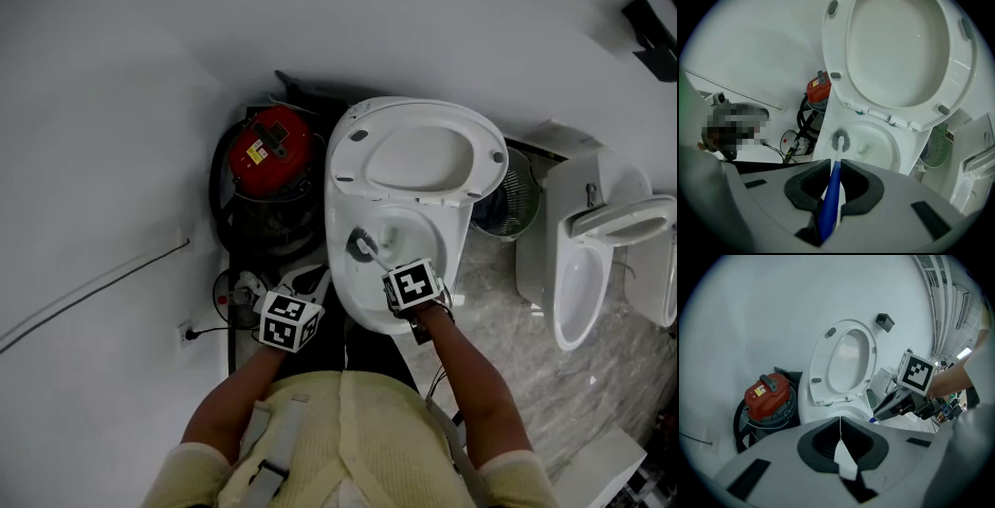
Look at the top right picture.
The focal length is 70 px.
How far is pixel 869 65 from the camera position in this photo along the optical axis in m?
0.16

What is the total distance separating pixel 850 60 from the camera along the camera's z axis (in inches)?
6.11

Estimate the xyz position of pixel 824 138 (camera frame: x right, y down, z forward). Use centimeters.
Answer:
(-5.2, 6.6, 32.7)

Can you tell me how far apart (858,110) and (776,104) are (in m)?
0.63

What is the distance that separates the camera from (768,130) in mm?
506

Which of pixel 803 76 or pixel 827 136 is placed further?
pixel 803 76

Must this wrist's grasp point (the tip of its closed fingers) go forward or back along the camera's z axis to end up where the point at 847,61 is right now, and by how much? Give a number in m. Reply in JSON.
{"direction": "forward", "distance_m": 0.051}

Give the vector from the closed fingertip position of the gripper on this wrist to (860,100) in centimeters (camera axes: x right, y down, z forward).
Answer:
(9.2, -13.9, 15.1)

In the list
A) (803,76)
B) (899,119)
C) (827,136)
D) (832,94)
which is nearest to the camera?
(899,119)

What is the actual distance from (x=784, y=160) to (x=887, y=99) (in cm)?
101.2

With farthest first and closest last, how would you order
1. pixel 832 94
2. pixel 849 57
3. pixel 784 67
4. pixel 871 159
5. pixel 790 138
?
pixel 790 138 → pixel 784 67 → pixel 871 159 → pixel 832 94 → pixel 849 57

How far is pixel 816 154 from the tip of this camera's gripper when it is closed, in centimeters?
23.5

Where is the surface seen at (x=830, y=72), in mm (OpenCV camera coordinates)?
(-18, -166, 211)

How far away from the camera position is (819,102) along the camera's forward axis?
49.2 cm

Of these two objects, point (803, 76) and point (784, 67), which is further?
point (803, 76)

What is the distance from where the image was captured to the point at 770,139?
1.777ft

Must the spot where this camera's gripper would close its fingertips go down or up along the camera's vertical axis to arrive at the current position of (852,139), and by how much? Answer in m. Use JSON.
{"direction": "down", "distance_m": 0.040}

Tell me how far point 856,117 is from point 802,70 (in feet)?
2.18

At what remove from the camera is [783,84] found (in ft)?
1.60

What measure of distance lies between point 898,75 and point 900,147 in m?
0.24

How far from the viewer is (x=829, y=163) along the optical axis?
4.14 inches

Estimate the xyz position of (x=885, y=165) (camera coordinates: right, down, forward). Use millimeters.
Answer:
(225, 190, 284)

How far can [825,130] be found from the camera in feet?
1.09

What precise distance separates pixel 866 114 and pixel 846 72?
0.601 feet

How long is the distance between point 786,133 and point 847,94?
655 mm

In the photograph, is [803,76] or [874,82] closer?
[874,82]

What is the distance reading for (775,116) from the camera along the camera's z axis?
1.751ft
